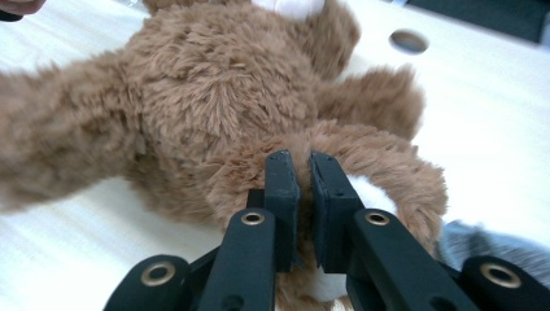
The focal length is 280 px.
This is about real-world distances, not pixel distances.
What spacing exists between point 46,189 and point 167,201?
6.7 cm

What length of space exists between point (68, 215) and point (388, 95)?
0.271 m

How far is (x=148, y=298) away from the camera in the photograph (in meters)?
0.051

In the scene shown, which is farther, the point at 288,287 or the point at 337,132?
the point at 337,132

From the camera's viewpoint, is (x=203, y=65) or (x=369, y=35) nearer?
(x=203, y=65)

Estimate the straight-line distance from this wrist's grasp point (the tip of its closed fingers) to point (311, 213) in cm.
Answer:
2.2

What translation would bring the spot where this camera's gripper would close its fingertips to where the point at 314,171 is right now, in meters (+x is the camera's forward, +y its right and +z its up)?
(-0.017, 0.005, 0.001)

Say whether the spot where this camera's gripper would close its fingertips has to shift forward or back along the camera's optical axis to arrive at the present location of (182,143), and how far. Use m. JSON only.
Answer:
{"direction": "forward", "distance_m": 0.032}

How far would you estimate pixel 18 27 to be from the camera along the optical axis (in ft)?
1.140

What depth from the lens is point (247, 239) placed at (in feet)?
0.209

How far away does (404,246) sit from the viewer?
0.060m

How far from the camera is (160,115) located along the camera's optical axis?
0.144 metres

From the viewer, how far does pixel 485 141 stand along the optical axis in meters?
0.288

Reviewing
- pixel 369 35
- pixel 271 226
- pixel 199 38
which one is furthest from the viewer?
pixel 369 35

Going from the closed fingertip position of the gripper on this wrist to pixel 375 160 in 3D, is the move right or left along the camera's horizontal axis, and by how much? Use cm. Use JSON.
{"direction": "right", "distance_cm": 3.6}

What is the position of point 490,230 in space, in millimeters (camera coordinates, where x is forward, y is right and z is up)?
(237, 184, -64)

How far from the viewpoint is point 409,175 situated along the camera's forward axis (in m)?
0.117

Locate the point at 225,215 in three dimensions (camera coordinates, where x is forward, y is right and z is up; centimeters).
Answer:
(11.1, -1.9, -2.4)

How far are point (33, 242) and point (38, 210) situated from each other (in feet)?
0.088

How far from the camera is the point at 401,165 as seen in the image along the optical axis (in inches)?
4.74

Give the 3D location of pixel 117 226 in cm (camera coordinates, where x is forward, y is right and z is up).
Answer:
(22.5, -12.6, -5.7)

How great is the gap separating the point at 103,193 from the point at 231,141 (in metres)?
0.160

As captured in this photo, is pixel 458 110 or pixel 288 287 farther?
pixel 458 110

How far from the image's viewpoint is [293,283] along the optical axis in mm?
95

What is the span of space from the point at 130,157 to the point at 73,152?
0.030 meters

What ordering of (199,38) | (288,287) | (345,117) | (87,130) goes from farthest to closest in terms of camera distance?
(345,117) → (199,38) → (87,130) → (288,287)

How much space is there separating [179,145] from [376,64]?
0.286 m
